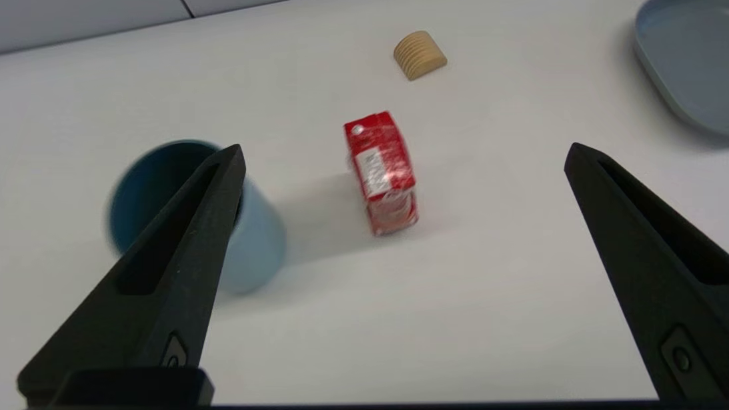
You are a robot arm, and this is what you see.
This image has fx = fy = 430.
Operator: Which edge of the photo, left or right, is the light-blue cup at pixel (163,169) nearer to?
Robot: left
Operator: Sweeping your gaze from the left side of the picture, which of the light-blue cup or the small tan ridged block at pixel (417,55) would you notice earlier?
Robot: the light-blue cup
